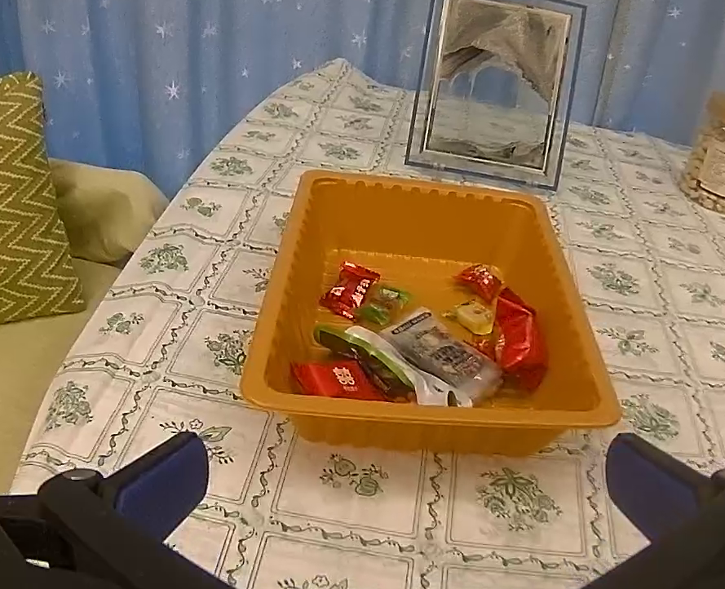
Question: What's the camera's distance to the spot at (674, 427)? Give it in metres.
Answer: 0.400 m.

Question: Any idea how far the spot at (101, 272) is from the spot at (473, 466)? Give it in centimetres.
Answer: 87.4 cm.

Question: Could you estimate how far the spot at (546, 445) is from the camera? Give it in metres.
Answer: 0.368 m.

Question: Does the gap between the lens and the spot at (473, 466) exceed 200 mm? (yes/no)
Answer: Yes.

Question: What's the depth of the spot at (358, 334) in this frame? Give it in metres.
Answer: 0.447 m.

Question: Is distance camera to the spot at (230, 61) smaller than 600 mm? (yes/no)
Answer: No.

